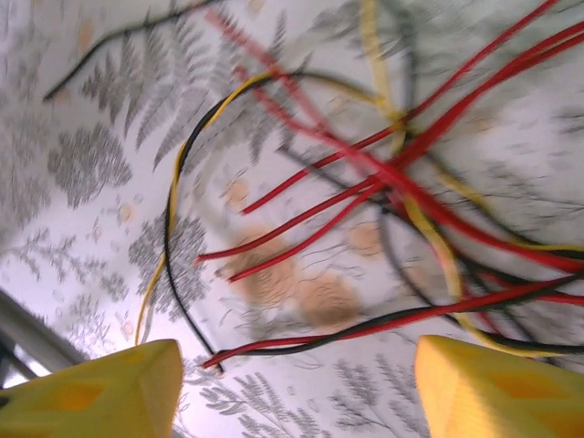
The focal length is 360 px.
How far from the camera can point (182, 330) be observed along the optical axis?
206 millimetres

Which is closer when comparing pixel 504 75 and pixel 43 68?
pixel 504 75

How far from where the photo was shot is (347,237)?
0.171 m

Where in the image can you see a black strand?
[364,327]

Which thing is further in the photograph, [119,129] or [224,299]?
[119,129]

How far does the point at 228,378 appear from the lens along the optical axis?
0.195 meters

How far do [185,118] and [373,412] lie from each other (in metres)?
0.183

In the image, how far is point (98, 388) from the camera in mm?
71

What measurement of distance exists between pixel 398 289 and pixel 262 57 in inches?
5.35

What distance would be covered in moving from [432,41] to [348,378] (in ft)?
0.527

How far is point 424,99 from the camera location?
0.519 ft

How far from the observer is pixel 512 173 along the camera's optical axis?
0.147 metres

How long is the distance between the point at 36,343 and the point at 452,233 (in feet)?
0.926

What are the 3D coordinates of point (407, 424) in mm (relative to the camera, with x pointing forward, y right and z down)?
(162, 52, 95)

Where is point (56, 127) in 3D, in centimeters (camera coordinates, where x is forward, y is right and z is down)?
(24.1, -16.3, -6.3)

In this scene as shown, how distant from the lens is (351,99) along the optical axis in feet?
0.557

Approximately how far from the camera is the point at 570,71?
0.139m
